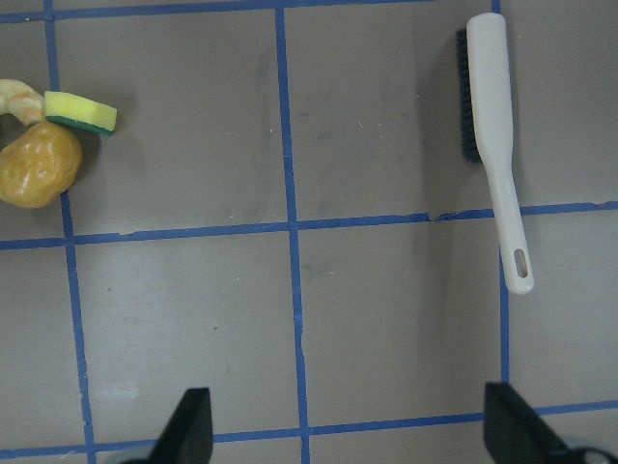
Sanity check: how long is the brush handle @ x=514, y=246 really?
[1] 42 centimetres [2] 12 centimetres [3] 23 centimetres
2
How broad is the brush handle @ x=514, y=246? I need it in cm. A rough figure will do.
2 centimetres.
